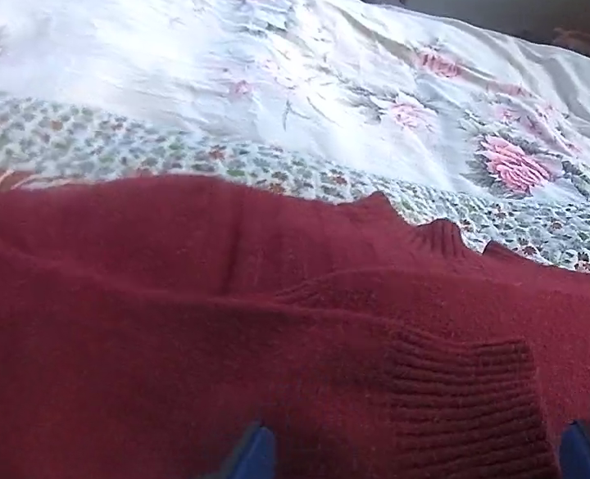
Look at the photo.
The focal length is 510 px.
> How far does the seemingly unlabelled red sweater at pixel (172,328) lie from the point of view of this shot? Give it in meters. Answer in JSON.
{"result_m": 0.22}
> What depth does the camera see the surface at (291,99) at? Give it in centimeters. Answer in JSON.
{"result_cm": 75}
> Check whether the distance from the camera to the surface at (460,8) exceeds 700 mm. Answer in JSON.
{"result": true}
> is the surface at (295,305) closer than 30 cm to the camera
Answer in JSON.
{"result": true}
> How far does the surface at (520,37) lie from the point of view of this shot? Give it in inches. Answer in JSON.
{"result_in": 67}
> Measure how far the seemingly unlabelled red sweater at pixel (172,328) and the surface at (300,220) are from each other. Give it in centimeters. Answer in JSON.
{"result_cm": 10}
